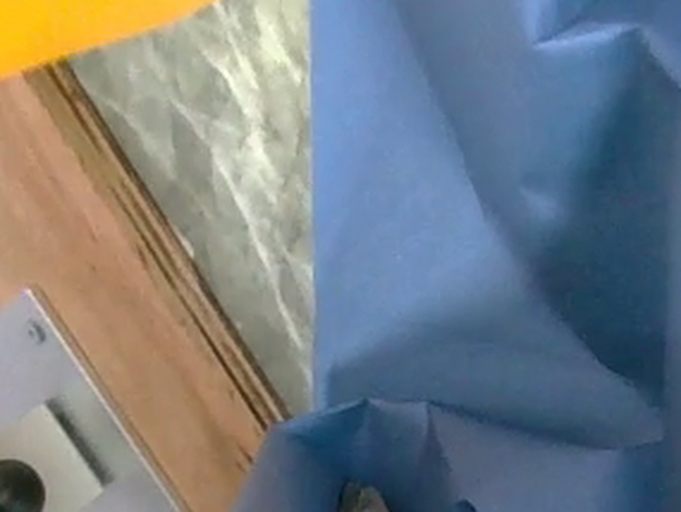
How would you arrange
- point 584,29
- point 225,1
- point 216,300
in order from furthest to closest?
point 216,300 → point 225,1 → point 584,29

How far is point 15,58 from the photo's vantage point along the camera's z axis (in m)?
0.177

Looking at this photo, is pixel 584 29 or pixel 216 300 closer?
pixel 584 29

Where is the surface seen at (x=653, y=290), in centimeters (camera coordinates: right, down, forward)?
(5.0, 0.6, 16.2)

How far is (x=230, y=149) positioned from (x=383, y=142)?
7.8 centimetres

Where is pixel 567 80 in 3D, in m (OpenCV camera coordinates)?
(0.034, -0.026, 0.157)

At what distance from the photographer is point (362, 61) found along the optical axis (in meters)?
0.178

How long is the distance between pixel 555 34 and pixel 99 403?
0.213 meters

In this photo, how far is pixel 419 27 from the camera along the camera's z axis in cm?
17.1

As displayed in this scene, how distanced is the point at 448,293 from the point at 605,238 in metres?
0.028

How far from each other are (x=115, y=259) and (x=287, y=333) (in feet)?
0.170

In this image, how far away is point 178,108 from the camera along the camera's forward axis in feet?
0.834

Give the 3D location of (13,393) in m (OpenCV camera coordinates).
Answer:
(-0.113, 0.048, 0.359)

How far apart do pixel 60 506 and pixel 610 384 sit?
0.686 feet

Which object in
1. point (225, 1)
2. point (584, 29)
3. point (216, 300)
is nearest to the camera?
point (584, 29)

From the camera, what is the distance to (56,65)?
0.898 feet

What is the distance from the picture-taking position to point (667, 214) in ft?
0.513

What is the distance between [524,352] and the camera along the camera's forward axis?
17.1cm

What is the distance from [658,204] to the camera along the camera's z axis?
0.158 meters

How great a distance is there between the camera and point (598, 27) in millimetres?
152

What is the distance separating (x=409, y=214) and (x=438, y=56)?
0.026m

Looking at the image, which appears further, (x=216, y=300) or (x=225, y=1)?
(x=216, y=300)
